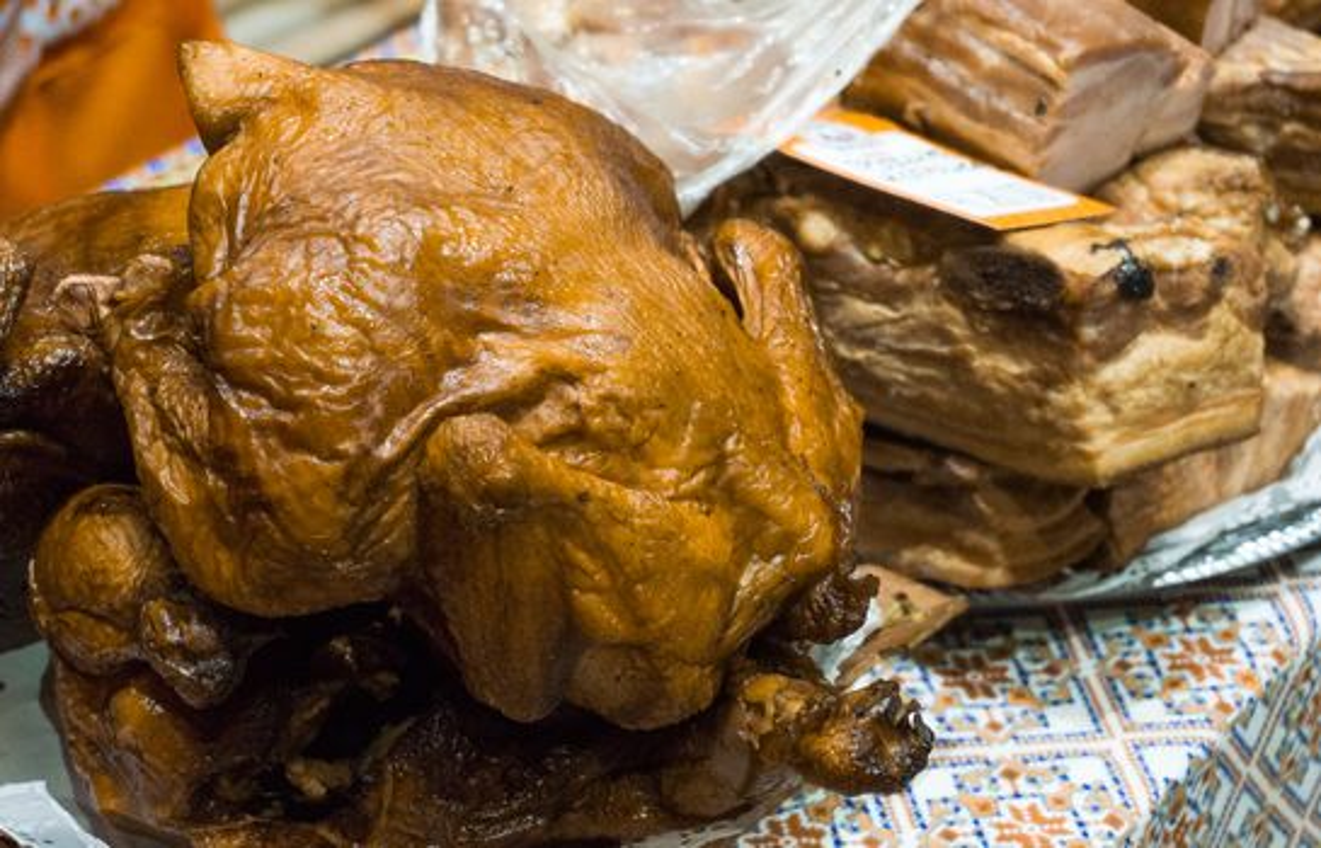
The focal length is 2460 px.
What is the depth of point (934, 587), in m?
0.68
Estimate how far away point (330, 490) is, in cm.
44.7
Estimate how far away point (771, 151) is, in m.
0.65
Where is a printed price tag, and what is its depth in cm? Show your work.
Location: (931, 173)
Endpoints: (793, 136), (1111, 212)
Size in pixels = sqrt((1111 - 793)**2 + (212 - 136)**2) = 327 px
Real size ~ 8.5 cm
Depth = focal length * real size / size in pixels = 2460 * 8.5 / 327 = 63.9 cm
